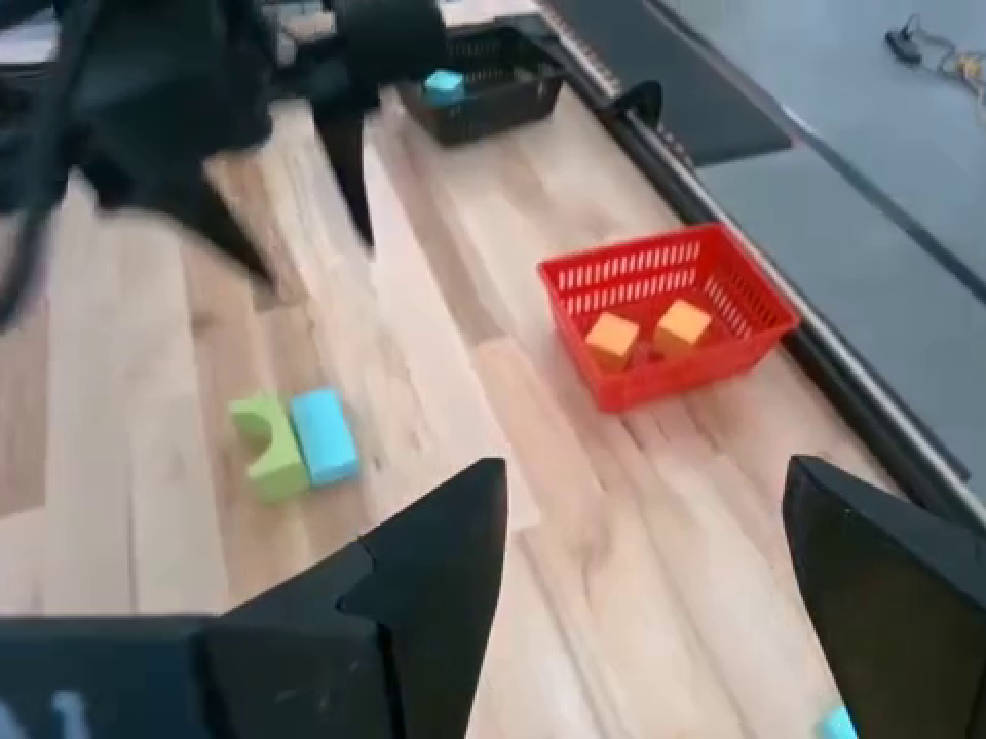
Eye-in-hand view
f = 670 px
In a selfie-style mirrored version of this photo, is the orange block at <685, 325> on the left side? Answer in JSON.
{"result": "yes"}
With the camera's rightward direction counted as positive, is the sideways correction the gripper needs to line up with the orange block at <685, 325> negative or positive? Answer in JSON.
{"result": "positive"}
